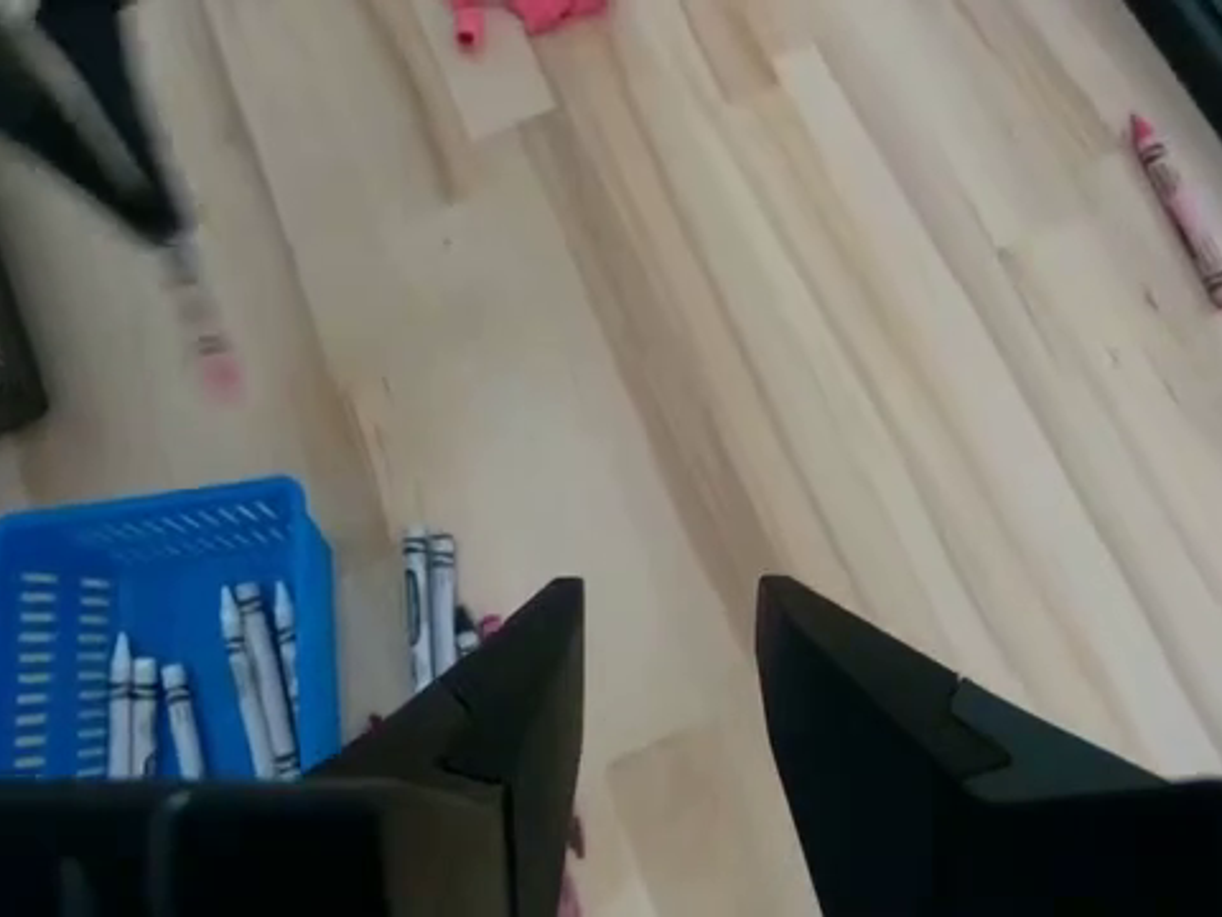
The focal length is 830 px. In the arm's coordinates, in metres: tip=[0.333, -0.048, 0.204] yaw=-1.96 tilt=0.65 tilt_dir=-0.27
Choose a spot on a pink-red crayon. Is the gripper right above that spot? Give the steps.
Pink-red crayon: pixel (1174, 192)
Going straight down, the gripper lands at: (672, 670)
Error right in the picture ≈ 0.213 m
Error up in the picture ≈ 0.193 m
Picture right, in the arm's axes = (cos(yaw), sin(yaw)) = (cos(-1.96), sin(-1.96)) = (-0.379, -0.925)
Picture up, in the arm's axes = (-sin(yaw), cos(yaw)) = (0.925, -0.379)
Move = error right * picture right + error up * picture up = 0.213 * (-0.379, -0.925) + 0.193 * (0.925, -0.379) = (0.098, -0.270) m
Target = tip + move = (0.333, -0.048) + (0.098, -0.270) = (0.431, -0.318) m
Distance to move = sqrt(0.098^2 + (-0.270)^2) = 0.287 m
Lined up (within 0.02 m)? 0.287 >= 0.02, so no
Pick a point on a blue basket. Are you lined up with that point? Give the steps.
Blue basket: pixel (100, 569)
Going straight down, the gripper lands at: (672, 670)
Error right in the picture ≈ -0.215 m
Error up in the picture ≈ 0.035 m
Picture right, in the arm's axes = (cos(yaw), sin(yaw)) = (cos(-1.96), sin(-1.96)) = (-0.379, -0.925)
Picture up, in the arm's axes = (-sin(yaw), cos(yaw)) = (0.925, -0.379)
Move = error right * picture right + error up * picture up = -0.215 * (-0.379, -0.925) + 0.035 * (0.925, -0.379) = (0.114, 0.186) m
Target = tip + move = (0.333, -0.048) + (0.114, 0.186) = (0.447, 0.138) m
Distance to move = sqrt(0.114^2 + 0.186^2) = 0.218 m
Lined up (within 0.02 m)? 0.218 >= 0.02, so no
